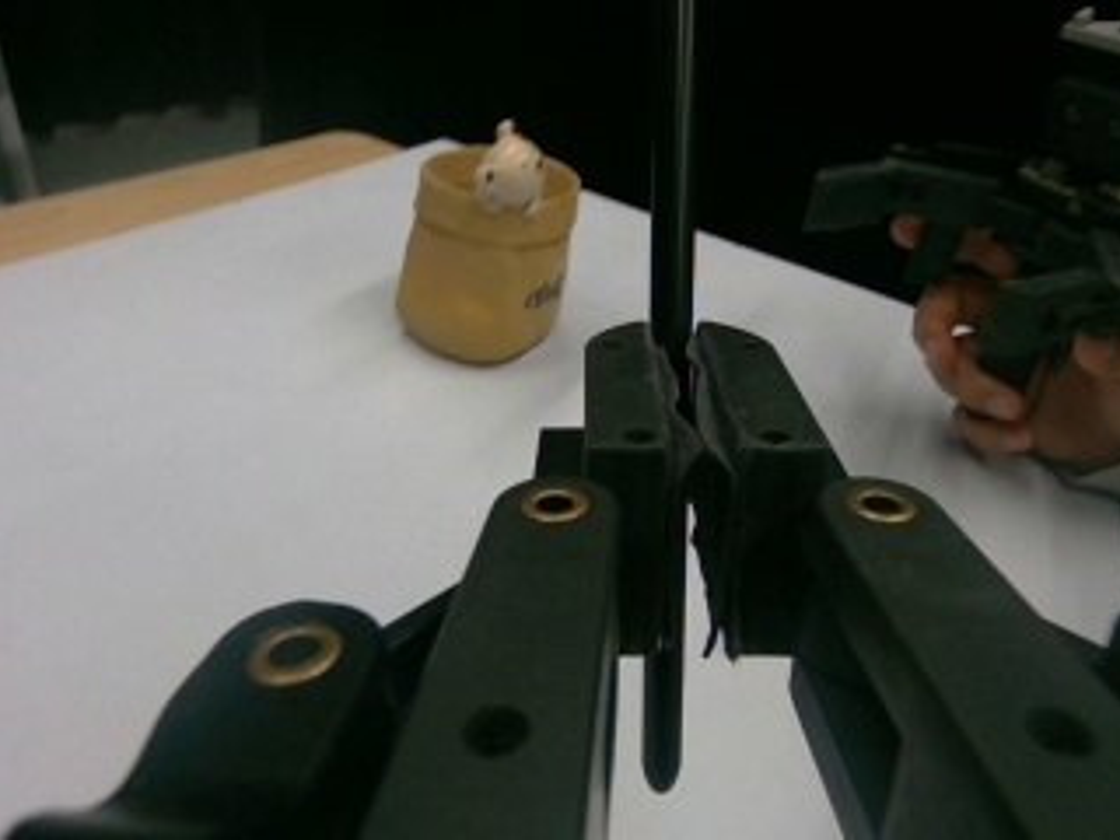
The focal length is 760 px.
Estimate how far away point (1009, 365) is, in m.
0.33
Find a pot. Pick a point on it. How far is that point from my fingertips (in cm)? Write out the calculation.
Where the fingertips would meet: pixel (687, 433), depth: about 11.2 cm
Pot: pixel (481, 264), depth: about 32.9 cm
Forward = object depth - fingertip depth = 32.9 - 11.2 = 21.7 cm
Right of the fingertips: about -7.0 cm
Down from the fingertips: about -7.0 cm
Straight-line distance = sqrt(forward^2 + right^2 + down^2) = sqrt(21.7^2 + (-7.0)^2 + (-7.0)^2) = 23.9 cm
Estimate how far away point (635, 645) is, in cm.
9.3
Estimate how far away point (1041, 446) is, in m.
0.36
